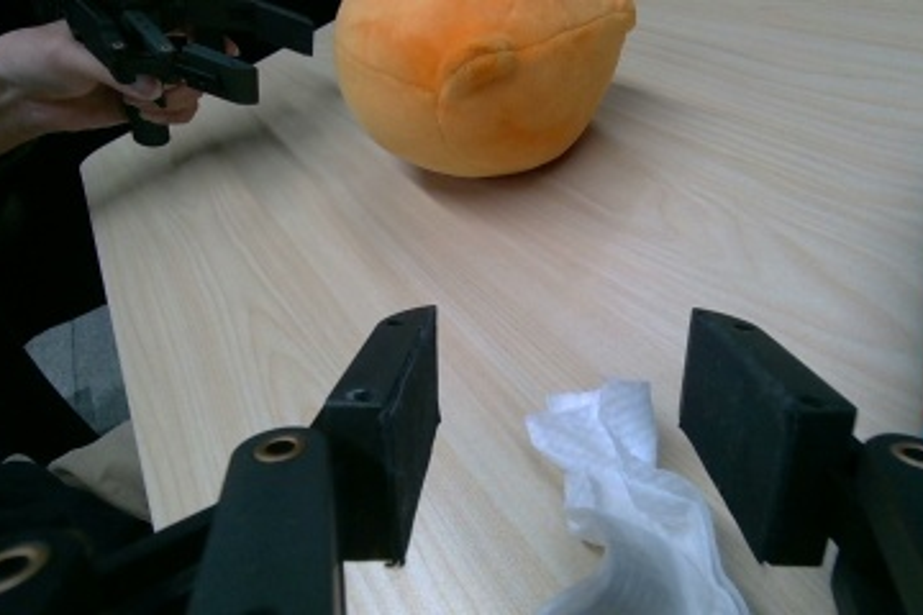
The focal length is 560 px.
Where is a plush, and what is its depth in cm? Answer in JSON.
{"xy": [475, 78], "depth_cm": 22.2}
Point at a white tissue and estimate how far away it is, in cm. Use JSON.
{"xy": [634, 506], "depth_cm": 14.5}
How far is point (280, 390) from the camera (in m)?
0.237
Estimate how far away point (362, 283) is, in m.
0.270
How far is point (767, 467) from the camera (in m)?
0.074
